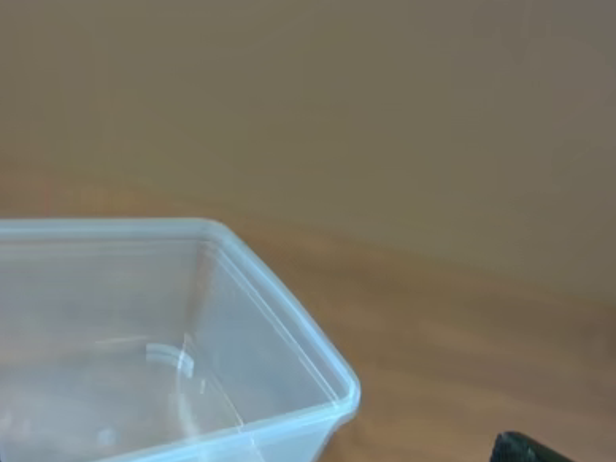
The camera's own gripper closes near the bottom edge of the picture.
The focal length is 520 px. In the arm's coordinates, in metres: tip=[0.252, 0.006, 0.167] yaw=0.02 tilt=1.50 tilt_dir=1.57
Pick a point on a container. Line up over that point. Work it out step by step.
Container: at (105, 338)
Going straight down, the gripper lands: below the image
Error right in the image: about -0.068 m
Error up in the image: about 0.249 m
Image right, in the arm's axes = (cos(yaw), sin(yaw)) = (cos(0.02), sin(0.02)) = (1.000, 0.020)
Image up, in the arm's axes = (-sin(yaw), cos(yaw)) = (-0.020, 1.000)
Move = error right * image right + error up * image up = -0.068 * (1.000, 0.020) + 0.249 * (-0.020, 1.000) = (-0.073, 0.248) m
Goal = tip + move = (0.252, 0.006) + (-0.073, 0.248) = (0.179, 0.254) m
Length of the move = sqrt((-0.073)^2 + 0.248^2) = 0.259 m
Already lined up (within 0.02 m)? 0.259 >= 0.02, so no
